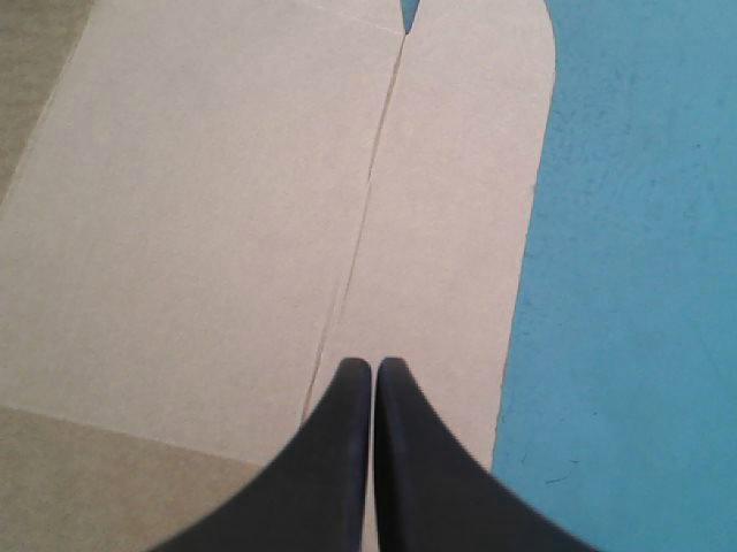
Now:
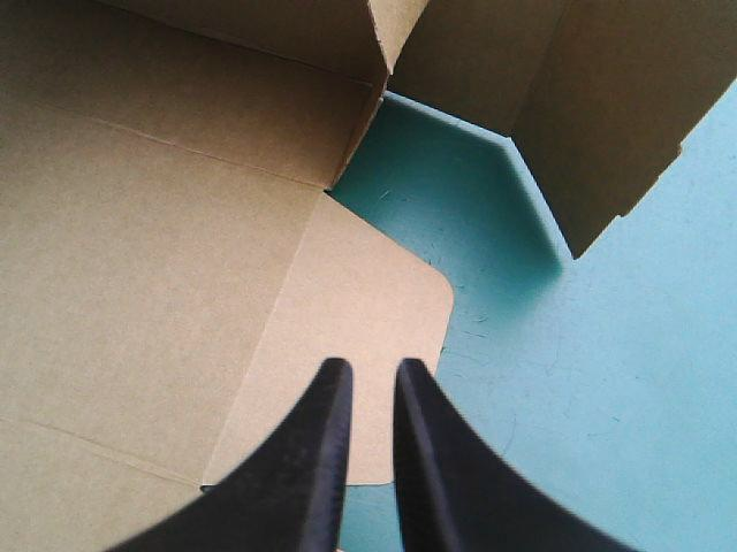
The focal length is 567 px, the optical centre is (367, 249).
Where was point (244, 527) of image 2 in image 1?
on the gripper
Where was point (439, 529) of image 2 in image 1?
on the gripper
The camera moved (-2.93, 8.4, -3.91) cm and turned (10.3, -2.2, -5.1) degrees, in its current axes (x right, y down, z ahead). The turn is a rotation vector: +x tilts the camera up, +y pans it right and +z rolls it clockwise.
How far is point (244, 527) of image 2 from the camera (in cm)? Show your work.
Match in image 1: it moves with the camera, so can't triangulate
Depth by eye ≈ 6.3 cm
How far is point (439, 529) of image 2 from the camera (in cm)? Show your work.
Match in image 1: it moves with the camera, so can't triangulate
Depth by eye ≈ 6.4 cm
